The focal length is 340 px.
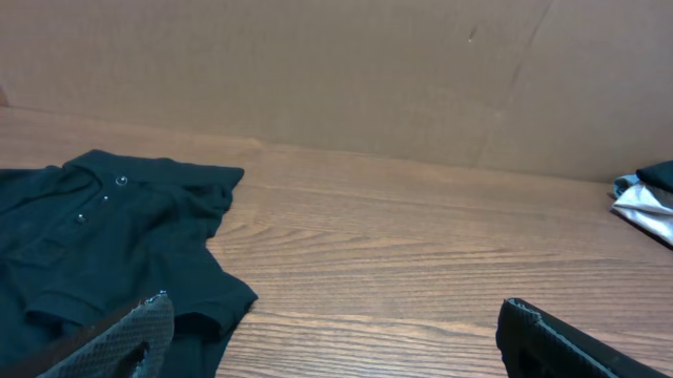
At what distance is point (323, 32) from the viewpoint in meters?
0.513

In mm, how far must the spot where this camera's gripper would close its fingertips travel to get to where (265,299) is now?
229

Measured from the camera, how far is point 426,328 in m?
0.308

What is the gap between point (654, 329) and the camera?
0.355 m

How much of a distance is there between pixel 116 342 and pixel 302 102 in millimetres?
532

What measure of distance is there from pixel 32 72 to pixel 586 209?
92.4 centimetres

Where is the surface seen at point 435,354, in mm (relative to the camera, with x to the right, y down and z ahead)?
(82, 139, 286)

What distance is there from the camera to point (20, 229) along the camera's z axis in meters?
0.312

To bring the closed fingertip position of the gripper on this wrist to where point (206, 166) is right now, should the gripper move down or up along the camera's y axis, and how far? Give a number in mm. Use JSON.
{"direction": "up", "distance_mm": 67}

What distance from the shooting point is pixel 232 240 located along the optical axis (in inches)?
14.42

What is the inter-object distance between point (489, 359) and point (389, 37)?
449 millimetres

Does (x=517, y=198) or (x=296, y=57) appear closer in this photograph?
(x=296, y=57)

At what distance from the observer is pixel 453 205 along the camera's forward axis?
51.8 cm

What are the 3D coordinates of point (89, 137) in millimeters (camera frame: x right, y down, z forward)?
(-375, -80, 511)

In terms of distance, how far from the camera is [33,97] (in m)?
0.541

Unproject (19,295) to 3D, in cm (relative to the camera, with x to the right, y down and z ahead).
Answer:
(-24.0, 8.0, 25.6)

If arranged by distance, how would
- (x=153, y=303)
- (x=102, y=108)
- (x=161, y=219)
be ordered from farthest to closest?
(x=102, y=108), (x=161, y=219), (x=153, y=303)

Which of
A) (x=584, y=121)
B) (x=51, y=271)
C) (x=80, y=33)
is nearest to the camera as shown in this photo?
(x=51, y=271)

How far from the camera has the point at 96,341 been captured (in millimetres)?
66

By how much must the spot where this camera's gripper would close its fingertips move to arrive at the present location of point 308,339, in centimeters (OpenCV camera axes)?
(-2.3, 8.9, 18.3)

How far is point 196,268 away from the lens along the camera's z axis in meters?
0.302

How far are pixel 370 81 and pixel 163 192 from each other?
356 millimetres

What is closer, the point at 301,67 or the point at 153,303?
the point at 153,303

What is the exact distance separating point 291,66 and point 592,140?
1.920 feet

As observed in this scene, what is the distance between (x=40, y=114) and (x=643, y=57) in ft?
3.285

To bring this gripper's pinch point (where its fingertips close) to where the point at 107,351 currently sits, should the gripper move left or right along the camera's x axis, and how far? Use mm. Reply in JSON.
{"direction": "left", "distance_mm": 47}
